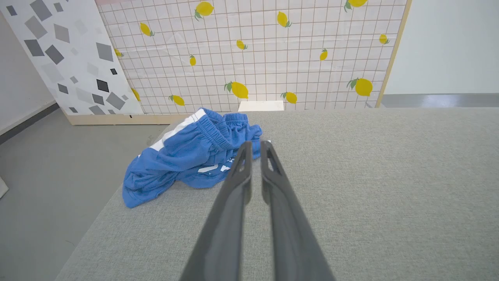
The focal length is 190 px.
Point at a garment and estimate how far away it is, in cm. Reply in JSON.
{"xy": [189, 157], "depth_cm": 25.6}
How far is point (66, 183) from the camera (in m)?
0.868
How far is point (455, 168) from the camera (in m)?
0.269
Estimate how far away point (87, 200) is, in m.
0.782
